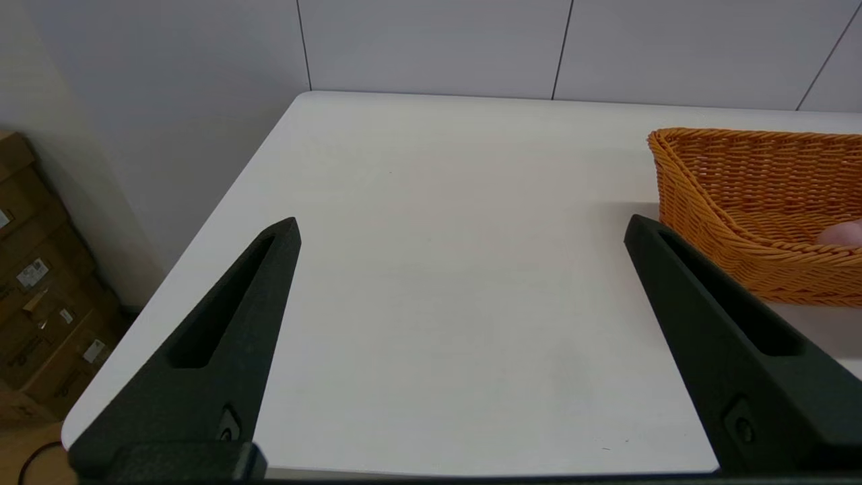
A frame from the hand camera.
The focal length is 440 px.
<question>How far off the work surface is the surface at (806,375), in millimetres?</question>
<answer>216mm</answer>
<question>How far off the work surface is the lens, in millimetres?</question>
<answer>275mm</answer>
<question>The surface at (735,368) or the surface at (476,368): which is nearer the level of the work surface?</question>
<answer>The surface at (476,368)</answer>
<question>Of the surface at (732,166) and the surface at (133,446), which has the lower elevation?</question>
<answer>The surface at (732,166)</answer>
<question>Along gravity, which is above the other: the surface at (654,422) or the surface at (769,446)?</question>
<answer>The surface at (769,446)</answer>
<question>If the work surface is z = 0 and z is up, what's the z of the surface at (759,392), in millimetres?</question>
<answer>212mm</answer>
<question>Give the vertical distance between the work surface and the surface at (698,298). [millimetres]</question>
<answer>211mm</answer>
